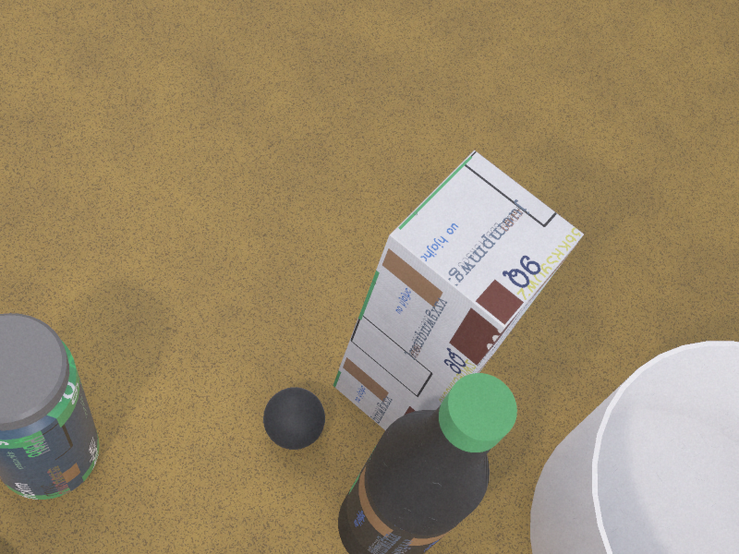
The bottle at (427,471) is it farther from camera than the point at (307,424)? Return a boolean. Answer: false
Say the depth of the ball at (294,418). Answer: around 56.7 cm
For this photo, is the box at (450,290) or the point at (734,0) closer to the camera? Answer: the box at (450,290)
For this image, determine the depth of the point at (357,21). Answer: around 77.5 cm
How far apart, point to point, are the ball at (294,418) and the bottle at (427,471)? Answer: around 16.0 cm
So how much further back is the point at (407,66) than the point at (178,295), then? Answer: around 12.9 cm
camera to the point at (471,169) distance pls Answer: around 46.3 cm
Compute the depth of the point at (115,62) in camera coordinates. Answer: around 71.4 cm
